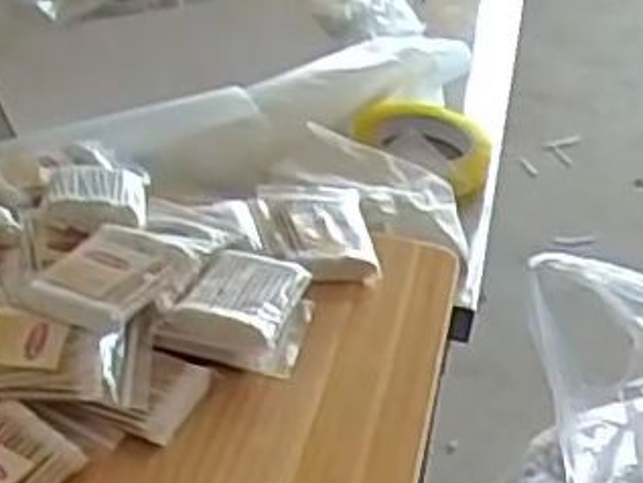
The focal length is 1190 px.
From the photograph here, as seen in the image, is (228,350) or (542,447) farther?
(542,447)

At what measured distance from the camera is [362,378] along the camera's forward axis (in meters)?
0.647

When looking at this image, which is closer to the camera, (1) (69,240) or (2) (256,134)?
(1) (69,240)

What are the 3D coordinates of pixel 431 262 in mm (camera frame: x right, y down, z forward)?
(69, 13, 744)

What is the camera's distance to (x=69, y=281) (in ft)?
2.008

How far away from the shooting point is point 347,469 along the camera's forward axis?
59.6 cm

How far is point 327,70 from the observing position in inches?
37.27

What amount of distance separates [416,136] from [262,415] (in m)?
0.390

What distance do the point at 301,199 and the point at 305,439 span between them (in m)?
0.188

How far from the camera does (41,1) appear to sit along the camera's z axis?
38.58 inches

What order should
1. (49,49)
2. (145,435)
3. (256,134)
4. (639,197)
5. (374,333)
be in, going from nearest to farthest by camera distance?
(145,435), (374,333), (256,134), (49,49), (639,197)

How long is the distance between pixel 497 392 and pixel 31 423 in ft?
2.826

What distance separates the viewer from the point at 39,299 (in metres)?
0.609

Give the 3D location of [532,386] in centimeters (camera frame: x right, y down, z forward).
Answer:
(24.7, 17.0, 137.5)

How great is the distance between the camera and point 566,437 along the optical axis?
105.8 centimetres

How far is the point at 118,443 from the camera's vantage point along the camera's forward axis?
0.576 m

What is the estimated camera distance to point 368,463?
0.602 metres

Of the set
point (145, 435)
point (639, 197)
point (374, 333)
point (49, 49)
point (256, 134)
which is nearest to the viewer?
point (145, 435)

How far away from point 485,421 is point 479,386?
0.063 meters

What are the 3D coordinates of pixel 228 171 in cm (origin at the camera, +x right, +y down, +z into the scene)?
(-6.9, -5.2, 89.6)

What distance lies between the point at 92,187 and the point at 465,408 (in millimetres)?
708

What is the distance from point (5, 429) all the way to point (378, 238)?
0.892 ft

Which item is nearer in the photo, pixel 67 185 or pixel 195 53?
pixel 67 185
